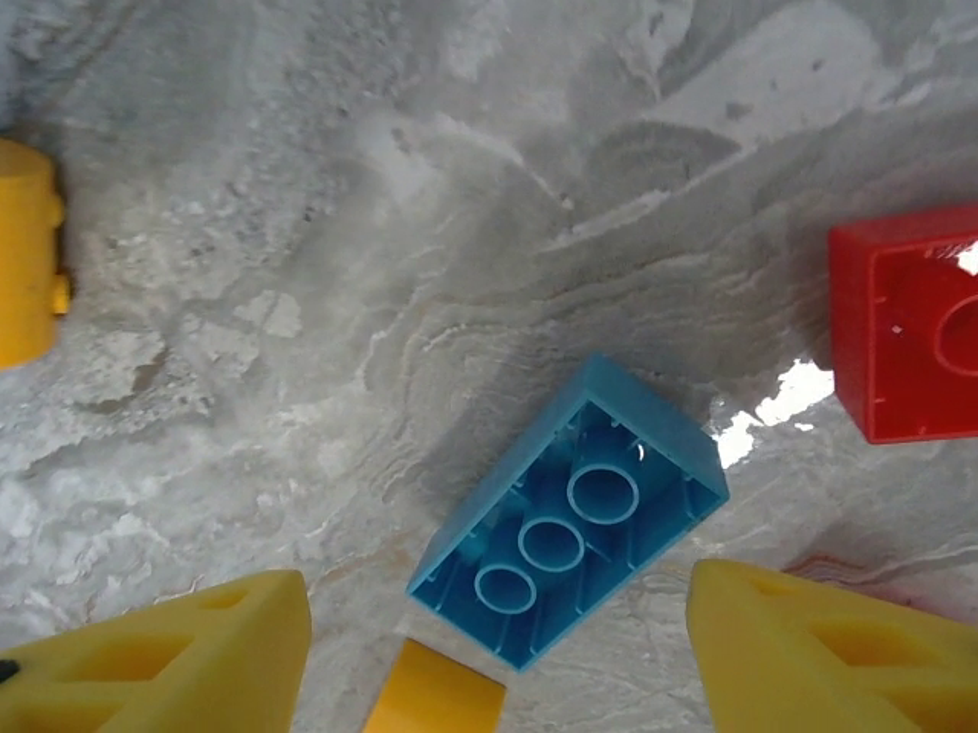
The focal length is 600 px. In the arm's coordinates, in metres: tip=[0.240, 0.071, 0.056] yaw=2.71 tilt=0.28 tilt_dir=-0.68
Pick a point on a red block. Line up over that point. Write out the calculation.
Red block: pixel (905, 297)
Where the gripper would land: (532, 498)
Offset right in the image ≈ 0.056 m
Offset up in the image ≈ 0.044 m
Image right, in the arm's axes = (cos(yaw), sin(yaw)) = (cos(2.71), sin(2.71)) = (-0.908, 0.418)
Image up, in the arm's axes = (-sin(yaw), cos(yaw)) = (-0.418, -0.908)
Move = offset right × image right + offset up × image up = 0.056 × (-0.908, 0.418) + 0.044 × (-0.418, -0.908) = (-0.069, -0.017) m
New position = tip + move = (0.240, 0.071) + (-0.069, -0.017) = (0.171, 0.054) m
Length of the move = √((-0.069)² + (-0.017)²) = 0.071 m
Already lined up (within 0.02 m)? 0.071 ≥ 0.02, so no
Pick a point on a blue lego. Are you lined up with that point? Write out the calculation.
Blue lego: pixel (613, 474)
Where the gripper would land: (532, 498)
Offset right in the image ≈ 0.015 m
Offset up in the image ≈ 0.005 m
Image right, in the arm's axes = (cos(yaw), sin(yaw)) = (cos(2.71), sin(2.71)) = (-0.908, 0.418)
Image up, in the arm's axes = (-sin(yaw), cos(yaw)) = (-0.418, -0.908)
Move = offset right × image right + offset up × image up = 0.015 × (-0.908, 0.418) + 0.005 × (-0.418, -0.908) = (-0.016, 0.002) m
New position = tip + move = (0.240, 0.071) + (-0.016, 0.002) = (0.224, 0.073) m
Length of the move = √((-0.016)² + 0.002²) = 0.016 m
Lined up (within 0.02 m)? 0.016 < 0.02, so yes
